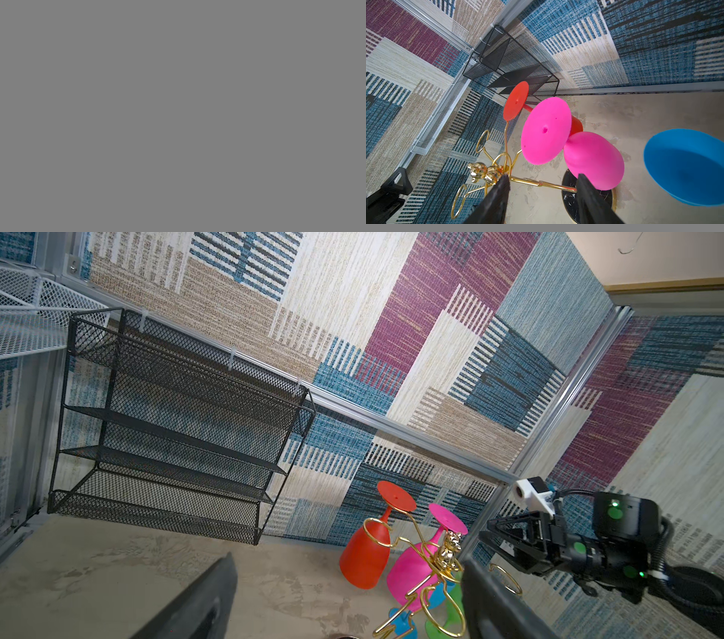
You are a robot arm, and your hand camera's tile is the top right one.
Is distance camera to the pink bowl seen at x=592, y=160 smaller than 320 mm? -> Yes
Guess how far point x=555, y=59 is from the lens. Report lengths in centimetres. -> 48.8
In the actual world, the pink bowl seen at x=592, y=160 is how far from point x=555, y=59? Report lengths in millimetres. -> 401
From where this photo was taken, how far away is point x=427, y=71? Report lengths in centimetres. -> 58.9
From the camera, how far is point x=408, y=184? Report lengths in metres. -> 0.350
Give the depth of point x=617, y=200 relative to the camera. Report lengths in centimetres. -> 31.4
